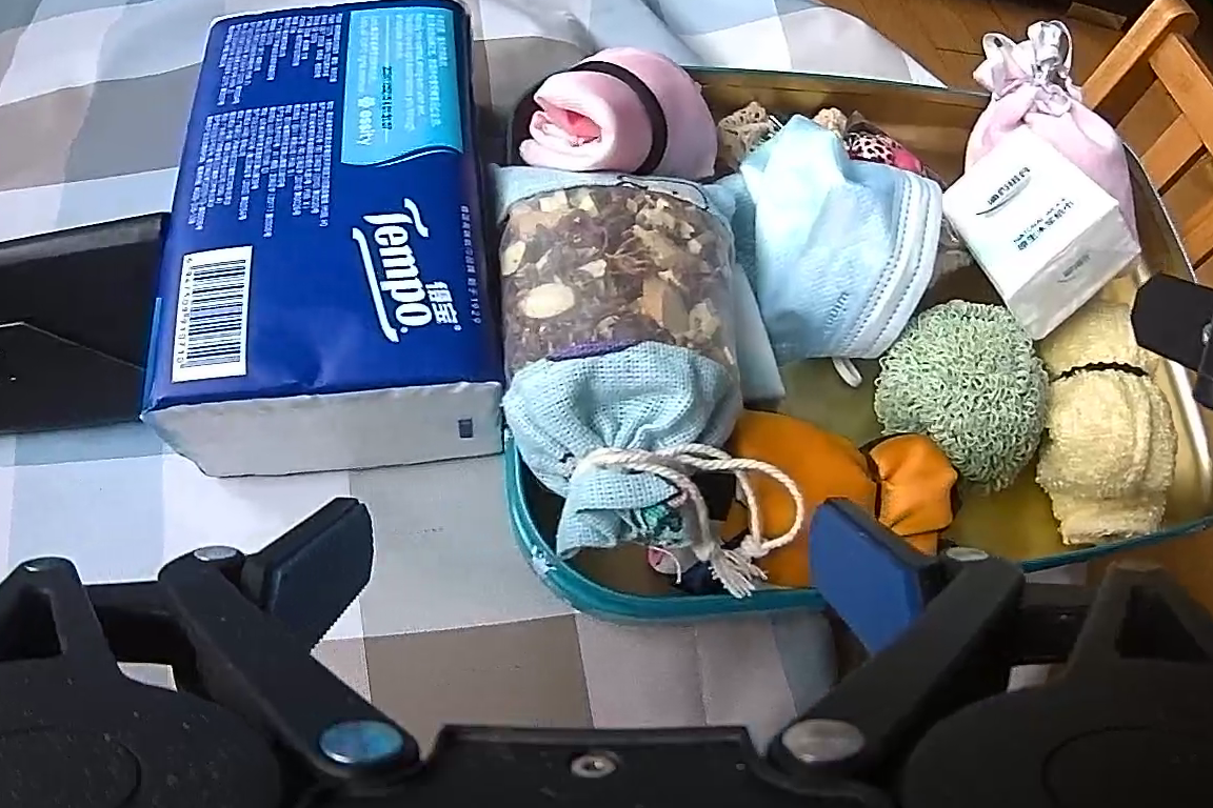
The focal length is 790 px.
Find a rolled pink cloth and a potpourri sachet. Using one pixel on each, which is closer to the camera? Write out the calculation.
Rolled pink cloth: pixel (619, 115), depth ≈ 23.1 cm
Potpourri sachet: pixel (619, 316), depth ≈ 20.0 cm
Compare the depths: 20.0 < 23.1
Closer to the camera: potpourri sachet
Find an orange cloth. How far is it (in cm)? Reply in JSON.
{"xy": [841, 472], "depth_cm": 20.2}
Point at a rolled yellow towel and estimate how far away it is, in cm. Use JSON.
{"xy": [1105, 429], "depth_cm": 22.0}
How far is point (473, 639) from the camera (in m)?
0.21
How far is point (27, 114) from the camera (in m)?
0.29
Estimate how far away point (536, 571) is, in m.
0.21
